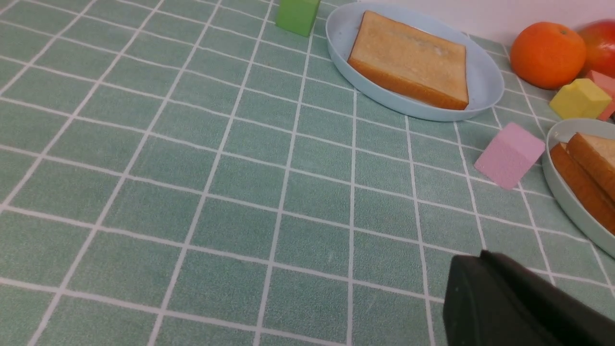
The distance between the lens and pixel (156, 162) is 27.5 centimetres.
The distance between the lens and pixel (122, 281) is 21.6 centimetres.
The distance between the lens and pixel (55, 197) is 23.9 centimetres.
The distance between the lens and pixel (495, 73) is 44.7 centimetres.
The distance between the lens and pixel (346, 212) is 28.8 centimetres.
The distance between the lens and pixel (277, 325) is 22.1 centimetres.
